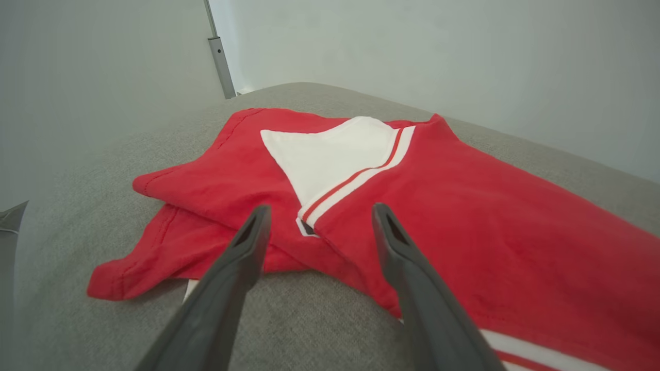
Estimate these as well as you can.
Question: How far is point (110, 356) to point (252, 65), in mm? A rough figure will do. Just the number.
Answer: 924

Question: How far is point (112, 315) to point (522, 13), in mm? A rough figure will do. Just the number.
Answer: 547

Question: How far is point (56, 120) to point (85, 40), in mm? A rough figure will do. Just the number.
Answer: 238

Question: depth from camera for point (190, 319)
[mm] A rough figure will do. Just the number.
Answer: 61

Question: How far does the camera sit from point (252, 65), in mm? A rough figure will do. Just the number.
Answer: 881

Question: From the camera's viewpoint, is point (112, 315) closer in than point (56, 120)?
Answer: yes

